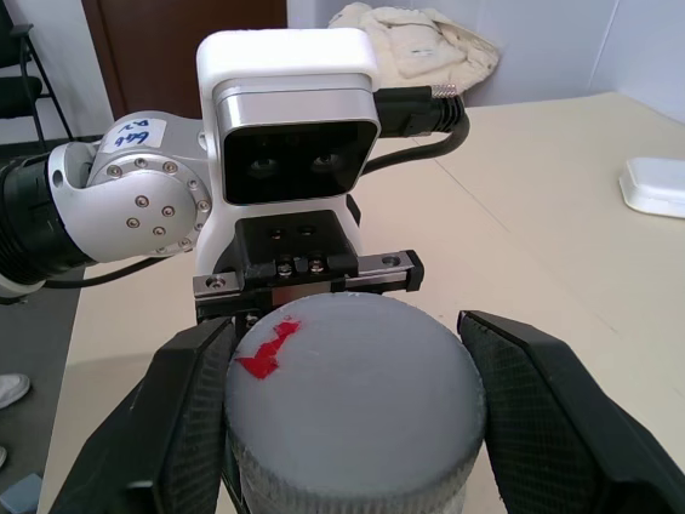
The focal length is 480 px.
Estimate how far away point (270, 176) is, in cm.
14.1
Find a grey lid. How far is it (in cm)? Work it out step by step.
Pixel: (369, 412)
Endpoints: (227, 409), (484, 409)
Size in the image = 484 - 227 = 257 px
Real size ≈ 4.6 cm
Distance from the camera = focal length · real size / size in the image = 480 · 4.6 / 257 = 8.6 cm
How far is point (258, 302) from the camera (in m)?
0.152
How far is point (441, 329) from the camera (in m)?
0.099
